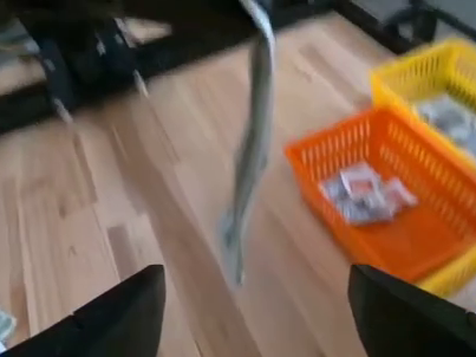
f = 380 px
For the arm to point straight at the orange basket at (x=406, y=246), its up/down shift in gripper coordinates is 8.9 cm down.
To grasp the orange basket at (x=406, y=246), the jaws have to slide right.
